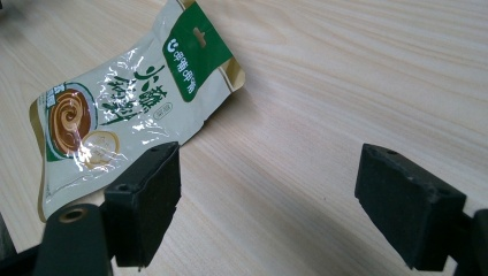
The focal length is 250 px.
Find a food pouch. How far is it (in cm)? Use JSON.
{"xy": [137, 105], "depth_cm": 19.5}
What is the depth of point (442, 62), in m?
0.148
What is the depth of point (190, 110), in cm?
17.9
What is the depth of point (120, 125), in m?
0.186
